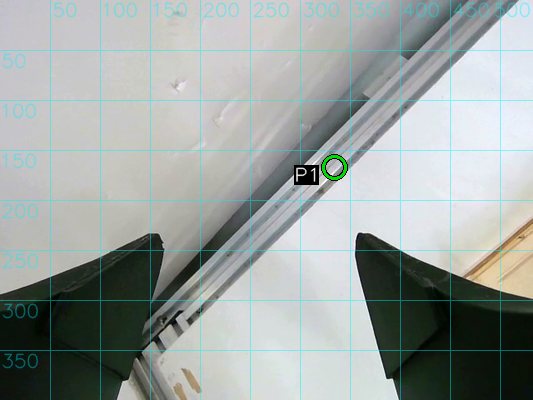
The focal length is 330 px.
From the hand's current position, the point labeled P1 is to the right.
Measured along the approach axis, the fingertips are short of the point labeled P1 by 7 in.
